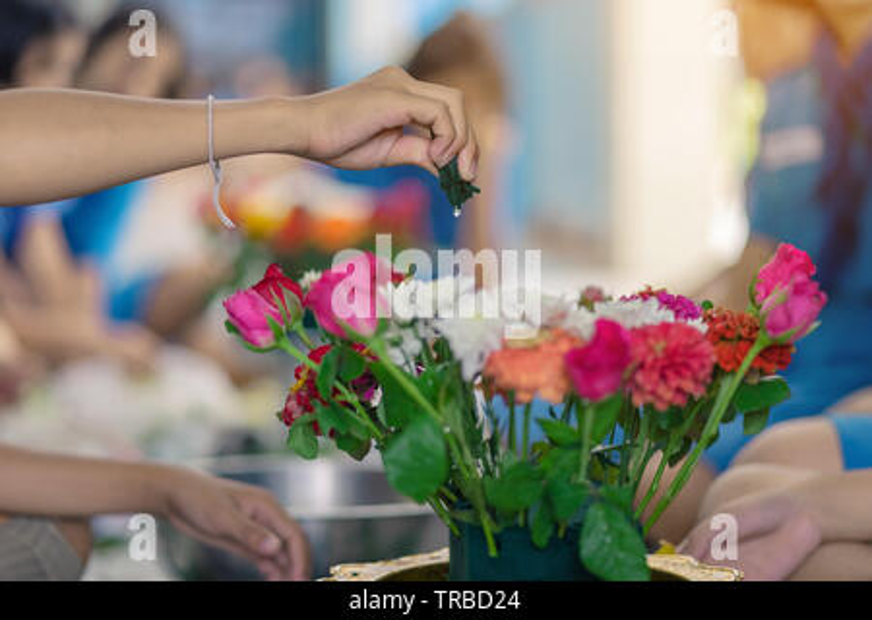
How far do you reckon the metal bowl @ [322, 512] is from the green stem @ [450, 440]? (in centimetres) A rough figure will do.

52 centimetres.

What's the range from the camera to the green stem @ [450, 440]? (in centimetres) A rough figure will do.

100 centimetres.

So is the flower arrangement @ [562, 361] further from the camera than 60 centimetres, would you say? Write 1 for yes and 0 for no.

1

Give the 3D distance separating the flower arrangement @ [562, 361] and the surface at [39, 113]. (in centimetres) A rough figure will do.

43 centimetres.

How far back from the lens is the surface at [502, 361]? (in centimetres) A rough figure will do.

97 centimetres.

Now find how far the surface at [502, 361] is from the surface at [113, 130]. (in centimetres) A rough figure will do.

36 centimetres.

